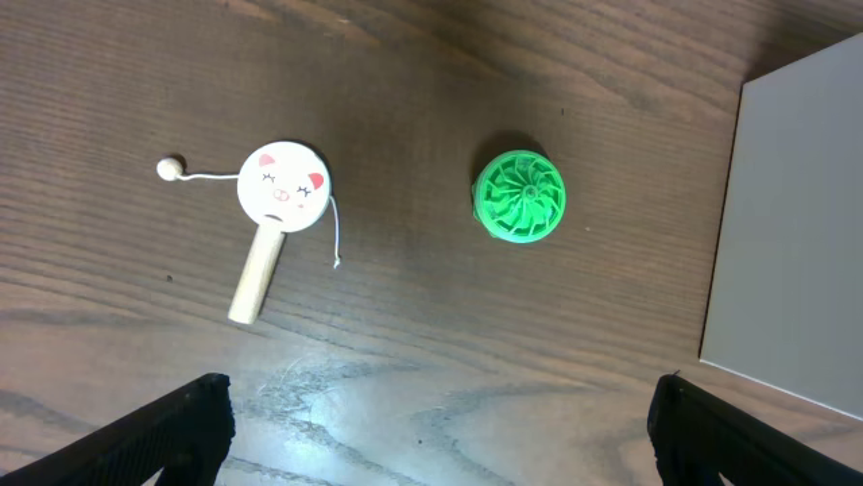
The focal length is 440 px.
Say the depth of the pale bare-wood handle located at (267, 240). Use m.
0.240 meters
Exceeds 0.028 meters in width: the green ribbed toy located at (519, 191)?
yes
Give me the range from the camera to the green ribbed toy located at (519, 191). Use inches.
9.4 inches
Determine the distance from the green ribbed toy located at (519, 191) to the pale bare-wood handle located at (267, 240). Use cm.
14.1 centimeters
